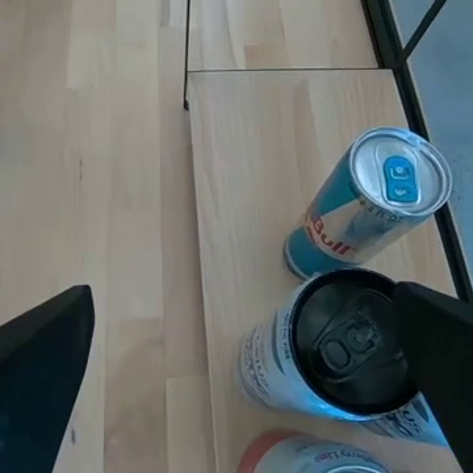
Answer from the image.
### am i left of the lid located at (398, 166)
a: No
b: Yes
b

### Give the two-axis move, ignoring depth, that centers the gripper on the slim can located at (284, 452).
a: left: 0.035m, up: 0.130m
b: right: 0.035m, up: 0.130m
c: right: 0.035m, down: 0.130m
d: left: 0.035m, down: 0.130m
c

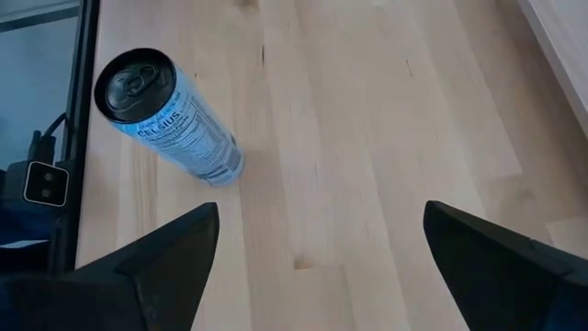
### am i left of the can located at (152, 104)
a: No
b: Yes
a

